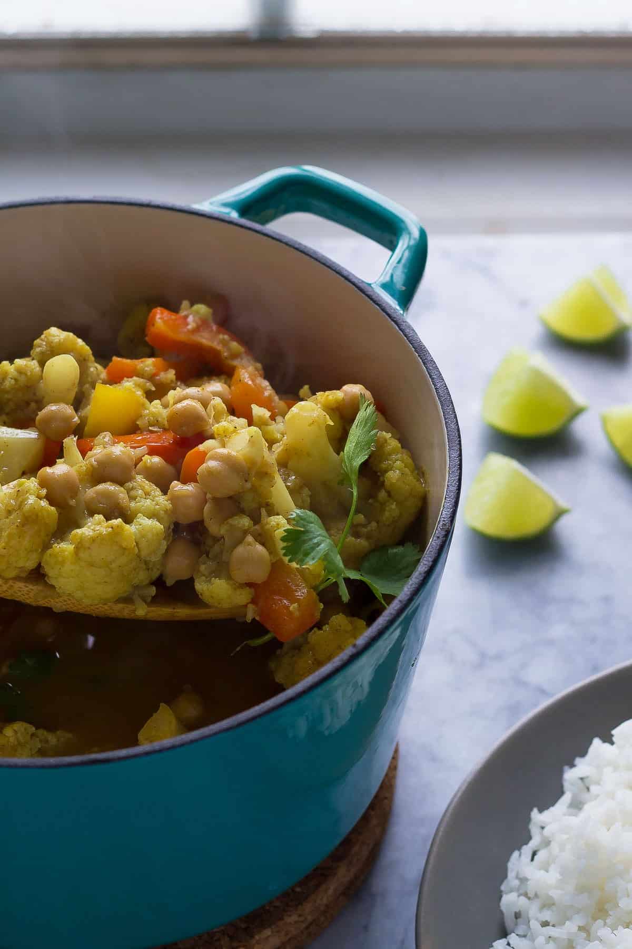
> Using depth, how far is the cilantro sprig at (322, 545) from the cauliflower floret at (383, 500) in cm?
3.9 centimetres.
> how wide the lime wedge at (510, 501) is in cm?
3.0 centimetres.
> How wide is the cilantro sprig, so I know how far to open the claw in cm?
3.9 centimetres.
